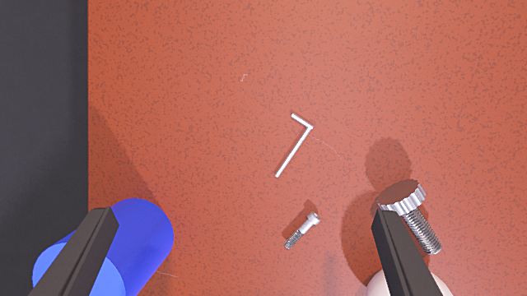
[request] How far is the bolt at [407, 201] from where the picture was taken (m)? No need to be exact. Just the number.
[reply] 0.20
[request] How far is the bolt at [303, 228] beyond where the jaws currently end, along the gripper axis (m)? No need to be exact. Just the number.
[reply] 0.06
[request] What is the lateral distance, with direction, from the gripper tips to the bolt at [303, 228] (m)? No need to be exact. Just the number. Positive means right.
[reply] 0.04
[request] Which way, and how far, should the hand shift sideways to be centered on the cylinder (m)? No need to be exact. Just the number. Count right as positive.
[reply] -0.07
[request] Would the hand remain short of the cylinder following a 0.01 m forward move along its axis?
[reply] yes
